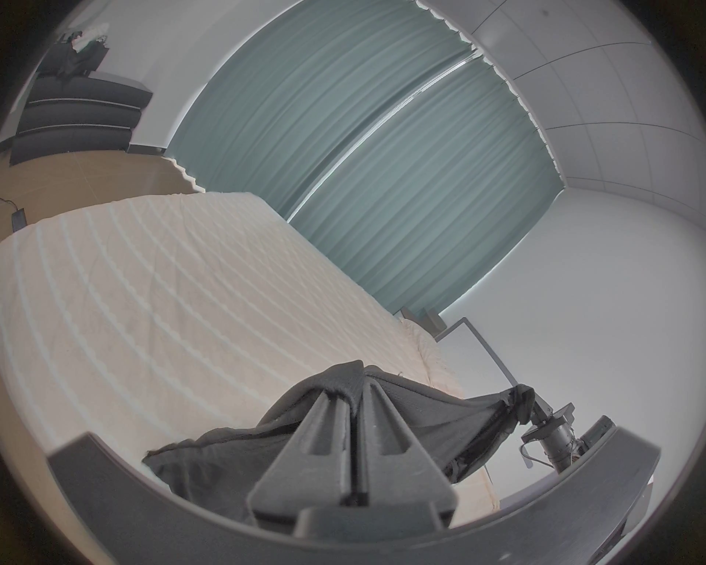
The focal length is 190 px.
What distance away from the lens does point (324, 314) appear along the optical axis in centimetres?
79.9

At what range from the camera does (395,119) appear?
123.8 centimetres

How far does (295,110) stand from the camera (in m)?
1.186

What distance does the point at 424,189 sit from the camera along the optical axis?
1.478 m

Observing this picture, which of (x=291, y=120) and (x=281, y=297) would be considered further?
(x=291, y=120)

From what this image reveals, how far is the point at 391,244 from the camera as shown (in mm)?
1681

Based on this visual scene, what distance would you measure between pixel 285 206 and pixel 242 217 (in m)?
0.777

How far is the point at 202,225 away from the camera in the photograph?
0.562m

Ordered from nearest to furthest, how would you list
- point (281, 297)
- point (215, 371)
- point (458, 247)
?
point (215, 371) → point (281, 297) → point (458, 247)

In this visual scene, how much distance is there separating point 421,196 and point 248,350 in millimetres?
1653

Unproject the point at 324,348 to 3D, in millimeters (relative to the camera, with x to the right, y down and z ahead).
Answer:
(-96, 231, 638)

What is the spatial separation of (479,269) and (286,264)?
6.228 feet

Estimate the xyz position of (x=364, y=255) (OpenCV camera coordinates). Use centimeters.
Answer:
(11.2, -24.0, 172.4)

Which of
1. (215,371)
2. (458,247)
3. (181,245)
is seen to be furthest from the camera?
(458,247)

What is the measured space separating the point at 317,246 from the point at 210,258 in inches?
47.38

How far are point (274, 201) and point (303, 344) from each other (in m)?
1.390

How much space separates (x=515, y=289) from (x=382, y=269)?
126.2 centimetres

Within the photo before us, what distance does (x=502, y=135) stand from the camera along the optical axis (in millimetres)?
1229

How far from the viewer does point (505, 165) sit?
1.345 metres

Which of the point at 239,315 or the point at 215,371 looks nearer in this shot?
the point at 215,371

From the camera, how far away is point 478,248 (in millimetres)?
1698

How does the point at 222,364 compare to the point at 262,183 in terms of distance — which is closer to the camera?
the point at 222,364

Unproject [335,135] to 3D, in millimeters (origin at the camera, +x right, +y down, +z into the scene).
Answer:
(-133, -1171, 1295)
